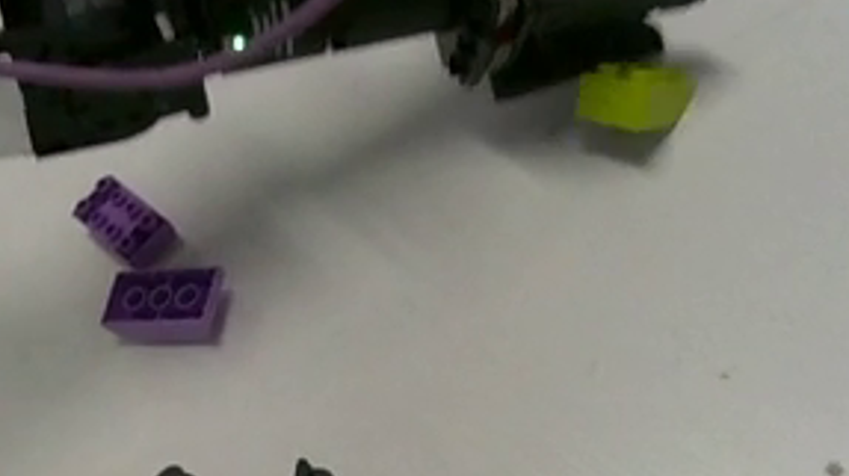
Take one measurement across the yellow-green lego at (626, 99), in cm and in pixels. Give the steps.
True size ≈ 5.0 cm
Opposite edges: (578, 99), (693, 99)
Size in pixels = 693 − 578 = 115 px
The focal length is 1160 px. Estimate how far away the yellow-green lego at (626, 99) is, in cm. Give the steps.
Depth = focal length × true size ÷ size in pixels = 1160 × 5.0 ÷ 115 = 50.4 cm
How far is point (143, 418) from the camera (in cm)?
57.5
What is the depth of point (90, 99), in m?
0.47
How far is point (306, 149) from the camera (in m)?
0.61
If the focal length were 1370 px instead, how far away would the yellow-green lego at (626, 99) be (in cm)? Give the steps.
Depth = focal length × true size ÷ size in pixels = 1370 × 5.0 ÷ 115 = 59.6 cm
